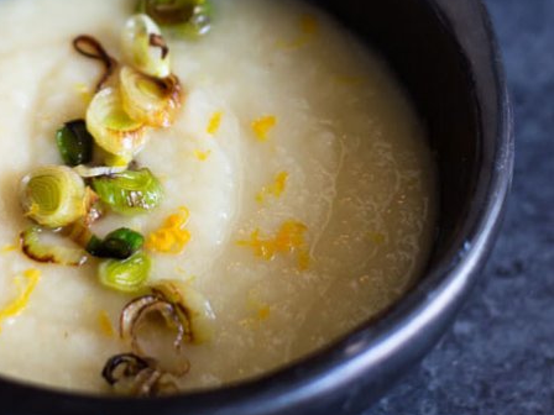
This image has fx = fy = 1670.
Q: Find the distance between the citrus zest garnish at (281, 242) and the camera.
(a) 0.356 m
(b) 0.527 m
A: a
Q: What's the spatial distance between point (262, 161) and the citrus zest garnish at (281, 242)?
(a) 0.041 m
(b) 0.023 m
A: b
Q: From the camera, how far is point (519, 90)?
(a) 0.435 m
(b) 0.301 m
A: a
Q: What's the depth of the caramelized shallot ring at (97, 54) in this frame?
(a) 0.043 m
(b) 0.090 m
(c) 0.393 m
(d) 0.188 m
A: c
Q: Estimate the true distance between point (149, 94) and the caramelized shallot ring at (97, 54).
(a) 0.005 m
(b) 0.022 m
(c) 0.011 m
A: b
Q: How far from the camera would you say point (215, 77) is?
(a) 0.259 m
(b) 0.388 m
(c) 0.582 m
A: b
